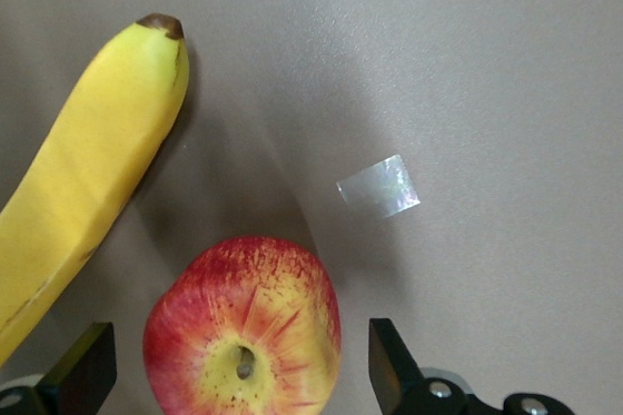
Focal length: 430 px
Sweeping your eyes right to left across the picture, which one do you see second, the banana at pixel (x=114, y=122) or the apple at pixel (x=241, y=339)?
the banana
If the picture were gradually cropped from its left side, which of the banana at pixel (x=114, y=122) or the apple at pixel (x=241, y=339) would survive longer?
the apple
Which of the apple at pixel (x=241, y=339) or the banana at pixel (x=114, y=122) has the larger y coordinate if y increases upward in the image?
the banana
